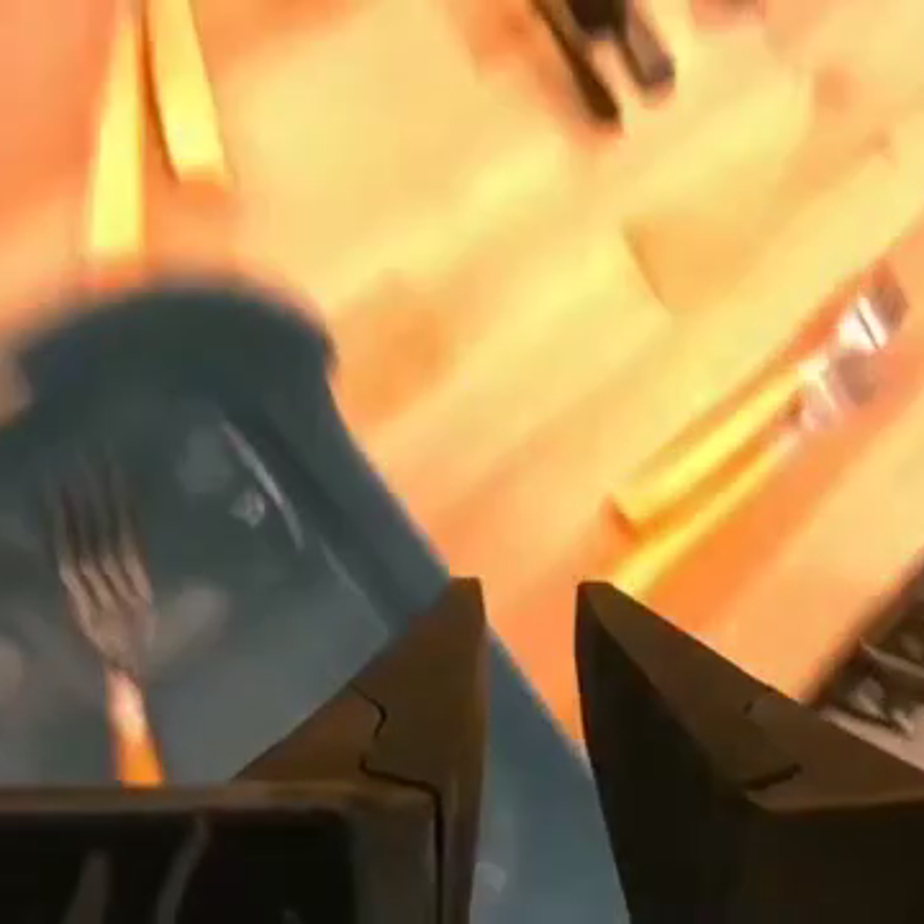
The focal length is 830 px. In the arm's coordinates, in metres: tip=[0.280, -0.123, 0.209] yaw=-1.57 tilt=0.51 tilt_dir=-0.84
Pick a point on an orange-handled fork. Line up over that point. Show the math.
Orange-handled fork: pixel (109, 604)
Where the gripper would land: (264, 515)
Gap right in the image ≈ -0.054 m
Gap up in the image ≈ -0.030 m
Image right, in the arm's axes = (cos(yaw), sin(yaw)) = (cos(-1.57), sin(-1.57)) = (0.001, -1.000)
Image up, in the arm's axes = (-sin(yaw), cos(yaw)) = (1.000, 0.001)
Move = gap right × image right + gap up × image up = -0.054 × (0.001, -1.000) + (-0.030) × (1.000, 0.001) = (-0.030, 0.054) m
Goal = tip + move = (0.280, -0.123) + (-0.030, 0.054) = (0.250, -0.069) m
Length of the move = √((-0.030)² + 0.054²) = 0.062 m
Lined up already (within 0.02 m)? 0.062 ≥ 0.02, so no
